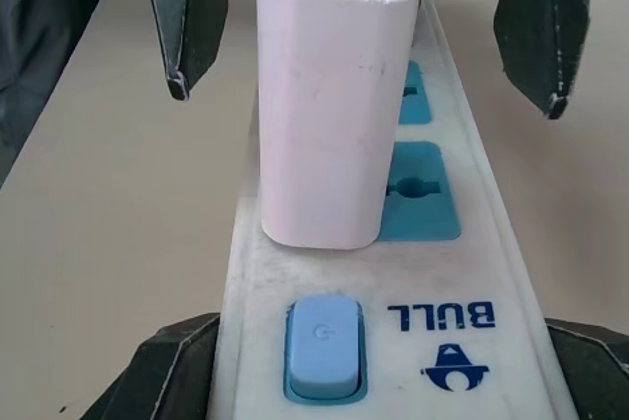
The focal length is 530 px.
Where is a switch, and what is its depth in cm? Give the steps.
Location: (323, 349)
Edges: (323, 295), (323, 399)
Size in the image = 399 - 295 = 104 px
Actual size ≈ 1.7 cm
Depth = focal length × actual size / size in the image = 530 × 1.7 / 104 = 8.7 cm
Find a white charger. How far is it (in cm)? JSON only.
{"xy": [335, 20], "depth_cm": 7.5}
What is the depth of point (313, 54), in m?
0.08
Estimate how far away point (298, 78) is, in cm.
7.8
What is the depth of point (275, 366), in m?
0.08
